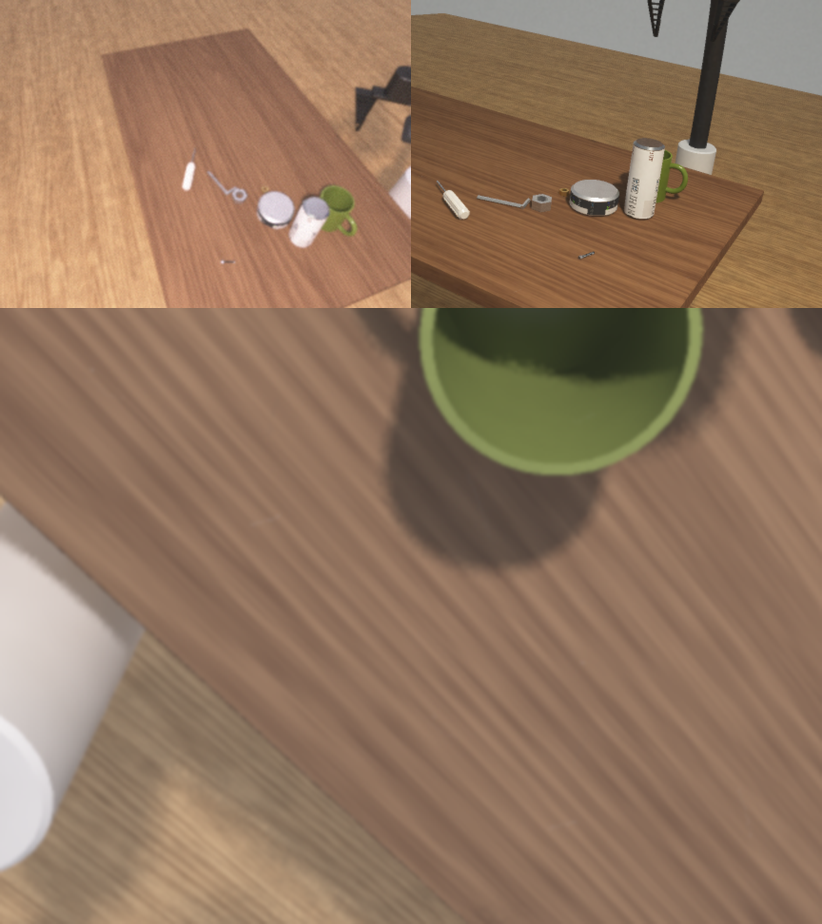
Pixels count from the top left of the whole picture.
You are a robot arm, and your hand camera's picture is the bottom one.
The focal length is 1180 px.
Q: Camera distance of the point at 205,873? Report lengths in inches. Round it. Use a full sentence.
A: From the lens, the point at 205,873 is about 51 inches away.
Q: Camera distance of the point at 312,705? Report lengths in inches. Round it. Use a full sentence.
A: From the lens, the point at 312,705 is about 18 inches away.
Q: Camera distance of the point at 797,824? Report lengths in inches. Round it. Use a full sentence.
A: From the lens, the point at 797,824 is about 19 inches away.
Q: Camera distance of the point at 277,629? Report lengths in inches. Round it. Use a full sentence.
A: From the lens, the point at 277,629 is about 17 inches away.
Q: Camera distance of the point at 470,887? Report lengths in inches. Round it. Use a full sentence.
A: From the lens, the point at 470,887 is about 19 inches away.
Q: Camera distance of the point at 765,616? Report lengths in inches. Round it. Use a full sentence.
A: From the lens, the point at 765,616 is about 17 inches away.
